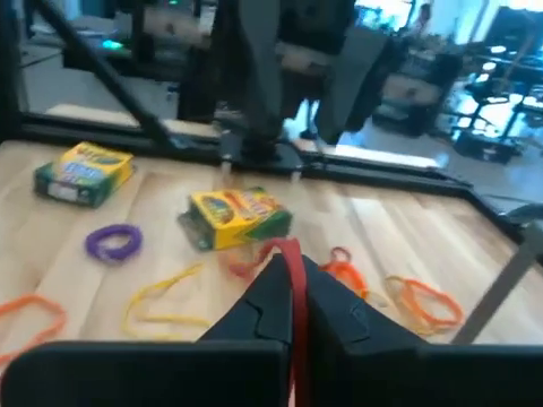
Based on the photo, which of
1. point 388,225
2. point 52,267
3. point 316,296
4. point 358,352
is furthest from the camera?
point 388,225

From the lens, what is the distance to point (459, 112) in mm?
4436

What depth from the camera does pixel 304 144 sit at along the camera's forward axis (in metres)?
0.653

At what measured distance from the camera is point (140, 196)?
17.34 inches

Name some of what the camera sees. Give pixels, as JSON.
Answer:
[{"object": "red rubber band", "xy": [295, 287]}]

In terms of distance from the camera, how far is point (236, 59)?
187 millimetres

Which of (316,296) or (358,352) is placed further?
(316,296)

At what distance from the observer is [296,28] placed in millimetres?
205

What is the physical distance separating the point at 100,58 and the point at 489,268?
22.34 inches

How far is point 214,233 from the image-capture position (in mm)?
372

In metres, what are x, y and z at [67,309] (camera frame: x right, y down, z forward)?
(-0.159, 0.082, 0.278)

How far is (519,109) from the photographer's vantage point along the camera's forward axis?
4313mm

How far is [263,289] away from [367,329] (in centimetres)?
2.4

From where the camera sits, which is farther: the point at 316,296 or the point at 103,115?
the point at 103,115

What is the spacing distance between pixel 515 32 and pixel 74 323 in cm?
502.2

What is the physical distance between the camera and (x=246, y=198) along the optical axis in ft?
1.415

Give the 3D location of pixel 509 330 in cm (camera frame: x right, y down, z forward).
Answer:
(23.6, 12.6, 36.5)
